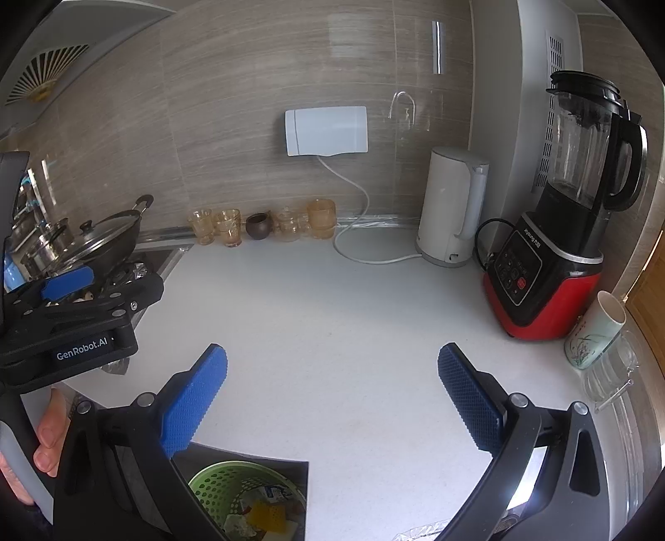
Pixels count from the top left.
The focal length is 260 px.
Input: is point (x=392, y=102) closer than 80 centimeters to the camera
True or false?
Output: True.
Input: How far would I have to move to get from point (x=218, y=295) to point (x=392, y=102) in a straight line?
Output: 60.1 centimeters.
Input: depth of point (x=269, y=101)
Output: 50.1 centimeters.
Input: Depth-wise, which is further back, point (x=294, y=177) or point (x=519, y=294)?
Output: Point (x=294, y=177).
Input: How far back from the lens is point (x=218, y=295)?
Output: 52.0 centimeters.
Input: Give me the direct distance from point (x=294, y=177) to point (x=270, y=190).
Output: 7.6 centimeters.
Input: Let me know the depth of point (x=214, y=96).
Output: 48.2 centimeters.
